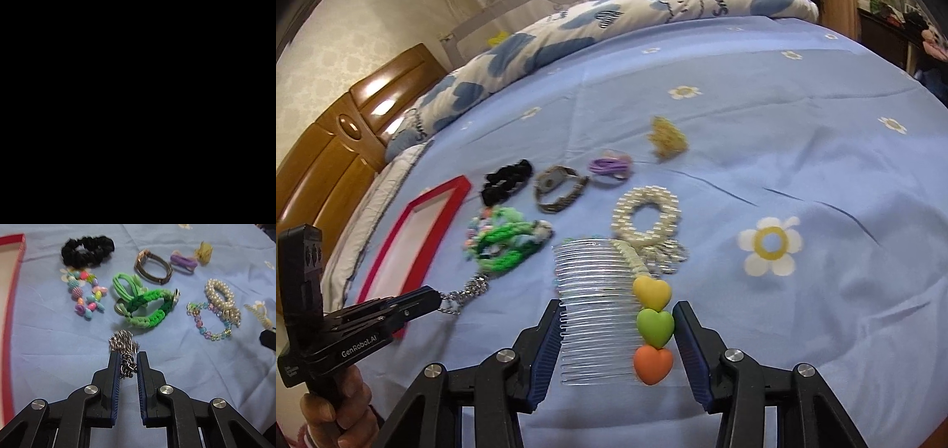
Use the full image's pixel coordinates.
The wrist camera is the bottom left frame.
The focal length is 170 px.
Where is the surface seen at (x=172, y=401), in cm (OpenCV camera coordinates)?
(1.6, 3.1, 7.7)

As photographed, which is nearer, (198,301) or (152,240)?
(198,301)

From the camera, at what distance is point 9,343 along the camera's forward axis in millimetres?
144

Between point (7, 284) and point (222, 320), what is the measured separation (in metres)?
0.315

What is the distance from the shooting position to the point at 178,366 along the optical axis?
0.608 feet

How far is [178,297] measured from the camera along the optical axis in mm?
220

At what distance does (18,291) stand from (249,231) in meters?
0.864

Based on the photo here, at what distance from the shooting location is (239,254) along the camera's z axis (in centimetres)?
39.0

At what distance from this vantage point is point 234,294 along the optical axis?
0.921ft

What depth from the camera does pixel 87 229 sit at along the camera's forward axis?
27.4 cm

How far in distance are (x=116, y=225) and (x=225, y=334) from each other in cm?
28.9

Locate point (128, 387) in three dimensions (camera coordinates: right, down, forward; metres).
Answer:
(-0.009, 0.050, 0.162)

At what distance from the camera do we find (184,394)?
0.266 ft

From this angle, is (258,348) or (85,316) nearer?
(85,316)

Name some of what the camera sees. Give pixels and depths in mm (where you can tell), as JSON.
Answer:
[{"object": "silver chain", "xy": [123, 344]}, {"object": "purple hair tie", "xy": [183, 261]}, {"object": "watch", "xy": [153, 267], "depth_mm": 264}, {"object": "clear bead bracelet", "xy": [209, 321]}, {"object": "pearl bracelet", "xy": [220, 293]}, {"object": "green braided bracelet", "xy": [148, 307]}]

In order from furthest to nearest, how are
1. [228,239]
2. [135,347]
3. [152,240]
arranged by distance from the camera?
1. [228,239]
2. [152,240]
3. [135,347]

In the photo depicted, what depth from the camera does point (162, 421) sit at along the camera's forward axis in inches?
2.88

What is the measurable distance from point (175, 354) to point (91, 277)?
144 millimetres
